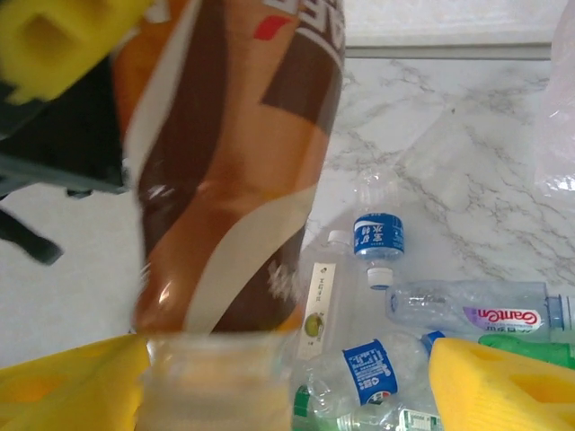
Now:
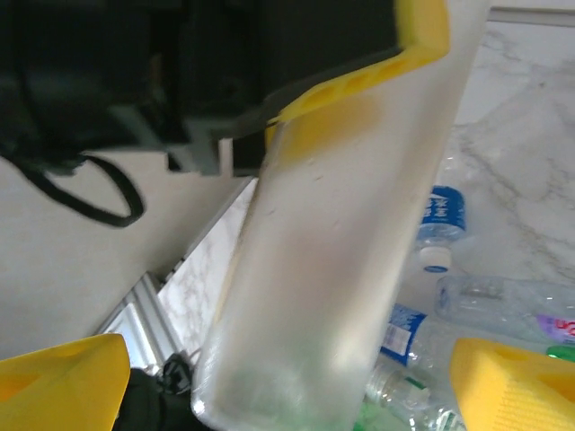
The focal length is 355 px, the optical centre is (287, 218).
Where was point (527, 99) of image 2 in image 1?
[444, 124]
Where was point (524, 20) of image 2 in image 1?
[432, 56]
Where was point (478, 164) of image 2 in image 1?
[411, 186]
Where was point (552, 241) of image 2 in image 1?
[478, 246]
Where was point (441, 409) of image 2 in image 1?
[400, 411]
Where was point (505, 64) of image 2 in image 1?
[422, 95]
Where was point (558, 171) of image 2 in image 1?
[475, 184]
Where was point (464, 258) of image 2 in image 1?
[410, 271]
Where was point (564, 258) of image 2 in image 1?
[488, 259]
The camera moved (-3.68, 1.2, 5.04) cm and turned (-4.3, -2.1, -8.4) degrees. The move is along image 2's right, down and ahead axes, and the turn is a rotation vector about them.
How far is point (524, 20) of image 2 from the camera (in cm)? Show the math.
In image 1: (432, 56)
Lens distortion: small
Without the rotation = (432, 56) rotated by (4.3, 2.1, 8.4) degrees = (479, 45)
Parallax in x = 479 - 524 = -45 px
Pixels from centre = 479 - 287 = 192 px
Depth = (focal length * move right - pixels from centre * move ahead) / parallax = (355 * (-3.68) - 192 * 5.04) / (-45) = (-1306.4 - 967.68) / (-45) = -2274.08 / (-45) = 50.5 cm
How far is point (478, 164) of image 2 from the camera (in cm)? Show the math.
In image 1: (411, 186)
Lens distortion: small
Without the rotation = (411, 186) rotated by (4.3, 2.1, 8.4) degrees = (432, 178)
Parallax in x = 432 - 478 = -46 px
Pixels from centre = 432 - 287 = 145 px
Depth = (focal length * move right - pixels from centre * move ahead) / parallax = (355 * (-3.68) - 145 * 5.04) / (-46) = (-1306.4 - 730.8) / (-46) = -2037.2 / (-46) = 44.3 cm
